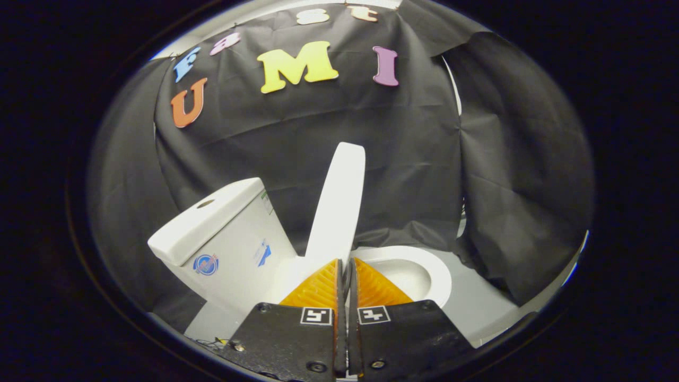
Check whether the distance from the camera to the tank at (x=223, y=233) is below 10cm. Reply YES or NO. NO.
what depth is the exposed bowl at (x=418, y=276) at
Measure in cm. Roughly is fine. Around 41cm.
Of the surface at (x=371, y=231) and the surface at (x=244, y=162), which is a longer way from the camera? The surface at (x=371, y=231) is further.
